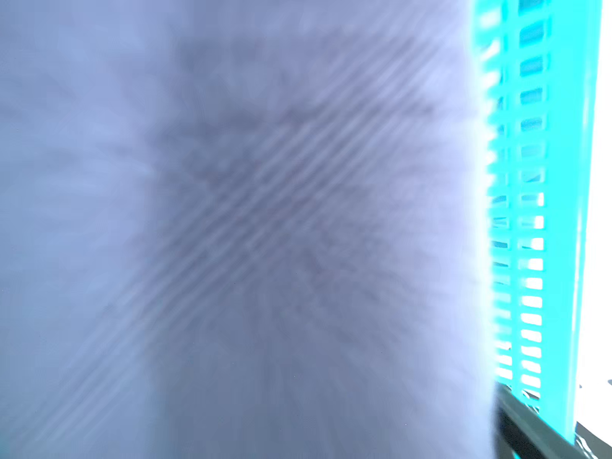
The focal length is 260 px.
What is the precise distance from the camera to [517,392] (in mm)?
142

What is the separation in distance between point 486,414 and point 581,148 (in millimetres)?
105

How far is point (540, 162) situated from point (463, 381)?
0.327 feet

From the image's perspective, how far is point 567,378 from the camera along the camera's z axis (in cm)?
12.2

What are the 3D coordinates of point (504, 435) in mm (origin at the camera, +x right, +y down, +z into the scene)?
(53, 51, 63)

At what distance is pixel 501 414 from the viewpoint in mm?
65

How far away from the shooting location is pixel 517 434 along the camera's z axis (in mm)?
60

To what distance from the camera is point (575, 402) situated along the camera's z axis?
0.125 meters

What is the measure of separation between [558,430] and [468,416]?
0.132 metres

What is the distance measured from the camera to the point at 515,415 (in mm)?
62

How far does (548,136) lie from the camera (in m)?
0.102

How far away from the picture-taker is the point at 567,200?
0.337ft

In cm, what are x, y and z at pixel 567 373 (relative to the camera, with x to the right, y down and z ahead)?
(13.6, 7.1, 12.2)

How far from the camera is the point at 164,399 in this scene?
0.071 metres

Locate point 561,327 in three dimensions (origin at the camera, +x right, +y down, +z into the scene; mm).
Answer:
(129, 46, 118)
